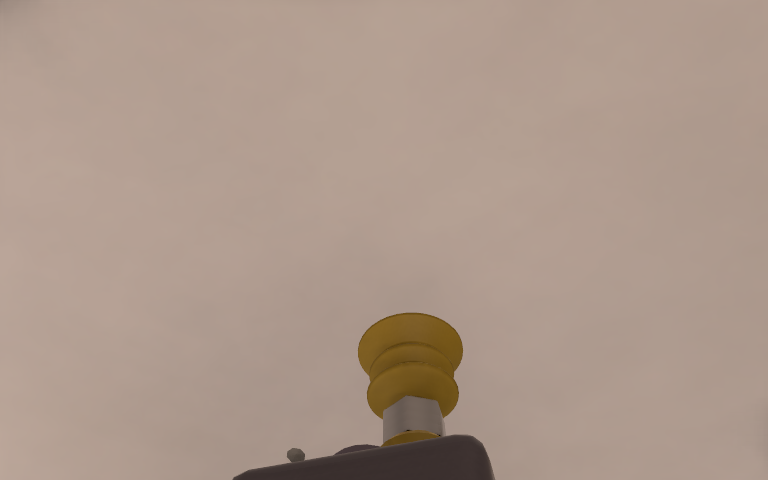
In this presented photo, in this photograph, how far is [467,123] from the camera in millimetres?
186

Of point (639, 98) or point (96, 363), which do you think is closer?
point (639, 98)

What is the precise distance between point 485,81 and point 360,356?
0.099 metres

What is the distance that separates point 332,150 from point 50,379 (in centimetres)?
17.5

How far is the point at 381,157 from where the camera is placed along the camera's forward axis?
19.3 centimetres

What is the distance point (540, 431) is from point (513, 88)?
176 millimetres

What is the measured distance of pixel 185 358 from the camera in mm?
246

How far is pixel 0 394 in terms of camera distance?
259 mm

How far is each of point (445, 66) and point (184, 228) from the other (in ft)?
0.366

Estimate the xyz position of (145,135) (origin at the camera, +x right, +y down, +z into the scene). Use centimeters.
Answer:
(-8.0, -3.5, 18.8)

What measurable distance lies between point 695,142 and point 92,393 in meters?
0.272

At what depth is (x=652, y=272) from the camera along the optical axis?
0.221 m

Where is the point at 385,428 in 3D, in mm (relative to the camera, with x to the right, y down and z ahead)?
(0, 38, 112)

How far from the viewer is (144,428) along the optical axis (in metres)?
0.273

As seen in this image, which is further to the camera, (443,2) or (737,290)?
(737,290)

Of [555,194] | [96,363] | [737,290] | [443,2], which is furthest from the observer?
[96,363]

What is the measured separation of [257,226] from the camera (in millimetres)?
208

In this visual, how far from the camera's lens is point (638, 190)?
0.658 feet

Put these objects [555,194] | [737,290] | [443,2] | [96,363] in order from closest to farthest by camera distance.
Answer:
1. [443,2]
2. [555,194]
3. [737,290]
4. [96,363]

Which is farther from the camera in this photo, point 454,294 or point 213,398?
point 213,398

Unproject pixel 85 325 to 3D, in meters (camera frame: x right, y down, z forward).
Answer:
(-0.126, 0.036, 0.235)

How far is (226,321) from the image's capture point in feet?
0.769

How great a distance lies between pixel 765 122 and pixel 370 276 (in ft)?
0.484
